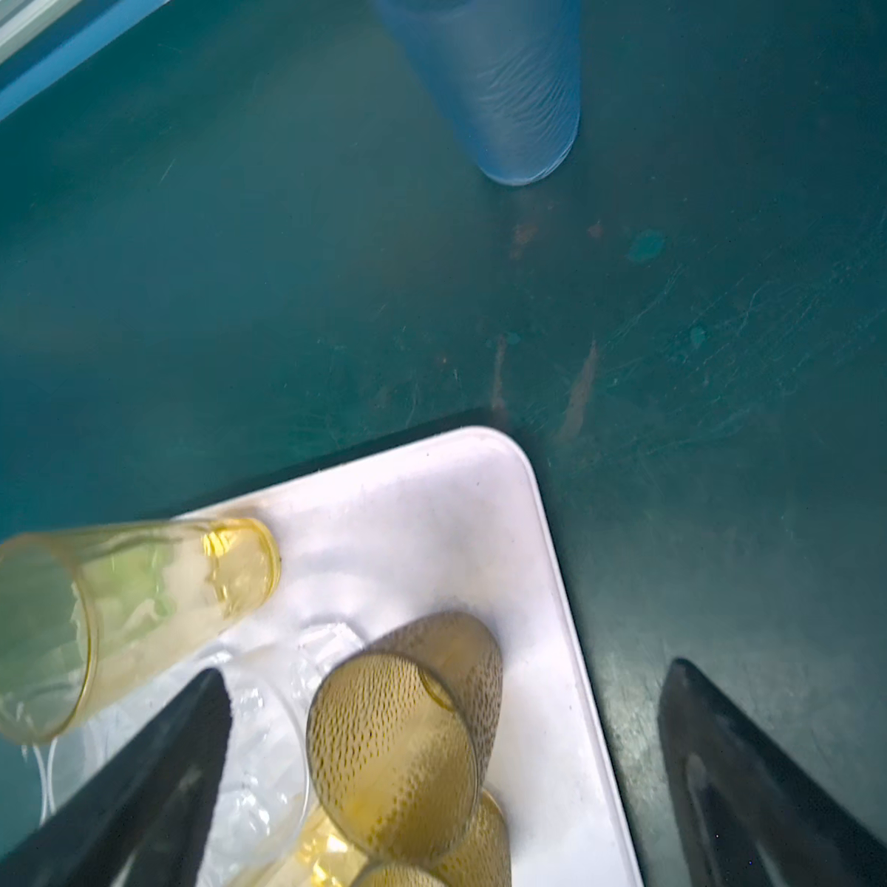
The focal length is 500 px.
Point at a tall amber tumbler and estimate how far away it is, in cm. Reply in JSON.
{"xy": [402, 722], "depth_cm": 26.3}
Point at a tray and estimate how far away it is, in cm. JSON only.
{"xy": [412, 531], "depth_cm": 30.7}
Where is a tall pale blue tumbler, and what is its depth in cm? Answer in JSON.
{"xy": [496, 53], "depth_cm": 18.6}
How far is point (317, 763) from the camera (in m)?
0.212
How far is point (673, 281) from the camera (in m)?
0.267
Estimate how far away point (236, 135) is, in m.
0.374
